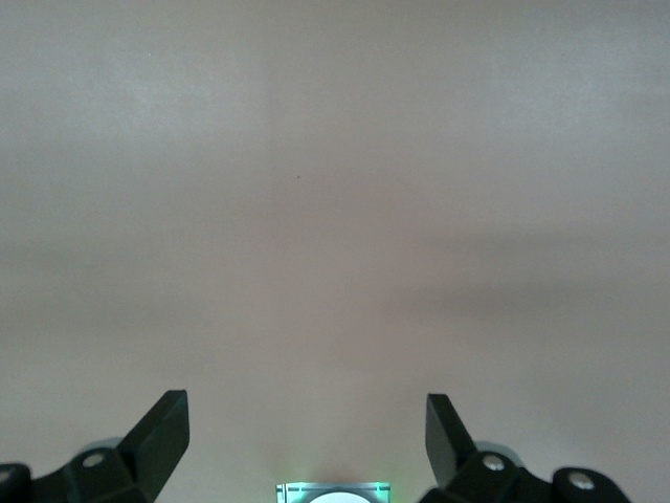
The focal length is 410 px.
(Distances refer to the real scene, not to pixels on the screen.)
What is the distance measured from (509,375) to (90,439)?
2.267ft

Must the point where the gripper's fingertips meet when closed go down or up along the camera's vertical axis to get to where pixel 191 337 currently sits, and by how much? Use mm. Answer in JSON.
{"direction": "down", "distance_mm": 70}

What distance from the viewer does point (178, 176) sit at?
0.559 meters

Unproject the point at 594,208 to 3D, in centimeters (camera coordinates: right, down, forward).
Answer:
(36.4, -6.4, 57.1)

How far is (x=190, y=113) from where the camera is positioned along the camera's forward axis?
1.764 ft

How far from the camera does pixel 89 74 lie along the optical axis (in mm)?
525

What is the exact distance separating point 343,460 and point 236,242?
15.98 inches

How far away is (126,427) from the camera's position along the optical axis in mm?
659

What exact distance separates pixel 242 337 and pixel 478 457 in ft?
1.803

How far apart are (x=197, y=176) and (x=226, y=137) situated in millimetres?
68

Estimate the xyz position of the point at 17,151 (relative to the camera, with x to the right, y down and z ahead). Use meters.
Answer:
(-0.439, -0.139, 0.549)

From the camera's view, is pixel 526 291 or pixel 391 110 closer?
pixel 391 110

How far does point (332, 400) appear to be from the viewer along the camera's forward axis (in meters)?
0.647

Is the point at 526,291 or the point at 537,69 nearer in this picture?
the point at 537,69

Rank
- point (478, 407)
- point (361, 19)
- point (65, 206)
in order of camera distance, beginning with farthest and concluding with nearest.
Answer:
point (478, 407) > point (65, 206) > point (361, 19)

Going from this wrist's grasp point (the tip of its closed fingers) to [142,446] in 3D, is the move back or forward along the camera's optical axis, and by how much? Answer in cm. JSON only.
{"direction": "back", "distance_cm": 5.0}

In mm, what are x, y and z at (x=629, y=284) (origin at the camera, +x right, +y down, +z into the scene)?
(436, 47, 599)

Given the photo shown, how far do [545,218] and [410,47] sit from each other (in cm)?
30.1

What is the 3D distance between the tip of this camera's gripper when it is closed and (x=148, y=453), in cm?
6.4

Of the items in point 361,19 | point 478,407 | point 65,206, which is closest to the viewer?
point 361,19

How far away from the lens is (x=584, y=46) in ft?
1.698

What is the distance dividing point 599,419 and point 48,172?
3.016 feet

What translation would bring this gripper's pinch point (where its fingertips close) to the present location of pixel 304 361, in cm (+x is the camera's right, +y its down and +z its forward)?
(-4.1, 10.8, 46.5)

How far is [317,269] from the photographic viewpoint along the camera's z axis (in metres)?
0.593

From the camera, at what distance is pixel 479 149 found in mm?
550

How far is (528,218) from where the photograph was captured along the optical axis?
57.4 centimetres

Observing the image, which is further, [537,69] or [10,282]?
[10,282]
